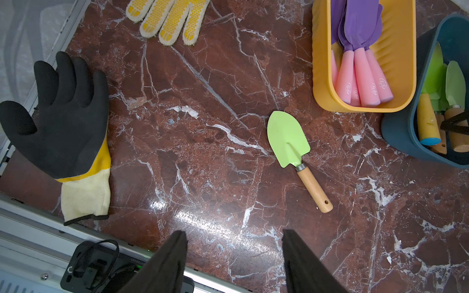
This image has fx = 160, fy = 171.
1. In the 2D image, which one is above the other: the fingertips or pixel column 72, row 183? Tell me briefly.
Pixel column 72, row 183 appears above the fingertips in the 2D image.
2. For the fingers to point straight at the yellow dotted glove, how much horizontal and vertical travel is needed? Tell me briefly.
Translate 10.0 centimeters left and 15.8 centimeters up.
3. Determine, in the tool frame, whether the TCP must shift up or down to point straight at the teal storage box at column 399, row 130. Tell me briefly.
It's down.
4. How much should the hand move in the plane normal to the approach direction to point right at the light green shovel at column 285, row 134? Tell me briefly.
Go 10.0 centimeters right and 3.6 centimeters down.
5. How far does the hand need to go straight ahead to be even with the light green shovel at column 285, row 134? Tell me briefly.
About 22.6 centimeters, forward only.
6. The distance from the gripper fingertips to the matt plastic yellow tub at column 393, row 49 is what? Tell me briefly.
My estimate: 43.3 centimeters.
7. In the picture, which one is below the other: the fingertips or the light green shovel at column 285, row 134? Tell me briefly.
The fingertips appear below the light green shovel at column 285, row 134 in the picture.
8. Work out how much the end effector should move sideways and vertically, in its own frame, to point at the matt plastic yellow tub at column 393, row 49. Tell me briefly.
The gripper should go 30.3 centimeters right and 10.0 centimeters up.
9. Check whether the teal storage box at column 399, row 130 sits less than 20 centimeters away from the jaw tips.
No
